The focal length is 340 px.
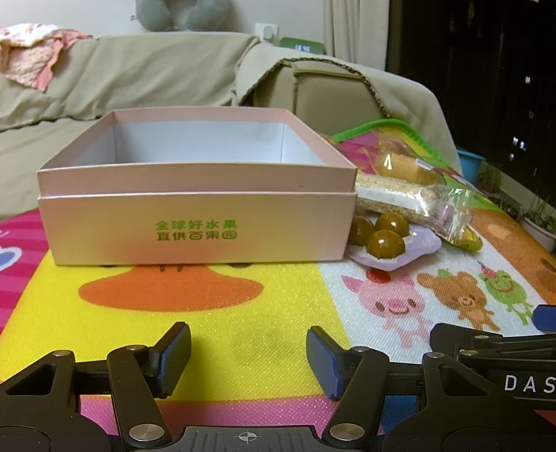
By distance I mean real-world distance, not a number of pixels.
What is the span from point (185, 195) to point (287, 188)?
60 mm

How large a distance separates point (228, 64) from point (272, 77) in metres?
0.454

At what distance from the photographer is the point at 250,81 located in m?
0.751

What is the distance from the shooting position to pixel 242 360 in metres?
0.156

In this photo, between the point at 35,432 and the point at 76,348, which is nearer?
the point at 35,432

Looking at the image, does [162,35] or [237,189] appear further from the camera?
[162,35]

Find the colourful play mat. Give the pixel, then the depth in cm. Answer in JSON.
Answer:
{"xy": [245, 310], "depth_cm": 18.8}

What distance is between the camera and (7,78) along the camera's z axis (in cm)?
80.1

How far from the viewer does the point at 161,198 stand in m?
0.188

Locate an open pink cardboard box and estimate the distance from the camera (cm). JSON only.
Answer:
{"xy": [196, 220], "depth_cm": 20.0}

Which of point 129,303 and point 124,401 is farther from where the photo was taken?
point 129,303

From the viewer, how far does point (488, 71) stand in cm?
219.8

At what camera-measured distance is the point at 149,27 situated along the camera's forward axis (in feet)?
3.182

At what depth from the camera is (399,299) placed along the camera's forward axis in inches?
8.25

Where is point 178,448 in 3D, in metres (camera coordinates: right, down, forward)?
(-0.018, 0.040, 0.050)

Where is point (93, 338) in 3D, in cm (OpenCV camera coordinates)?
(-9.5, 5.8, 15.1)

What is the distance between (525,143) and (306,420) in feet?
9.025

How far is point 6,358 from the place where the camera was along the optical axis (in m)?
0.122

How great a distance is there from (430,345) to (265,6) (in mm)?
1322

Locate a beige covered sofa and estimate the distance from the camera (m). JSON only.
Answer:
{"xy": [17, 102], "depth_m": 0.845}
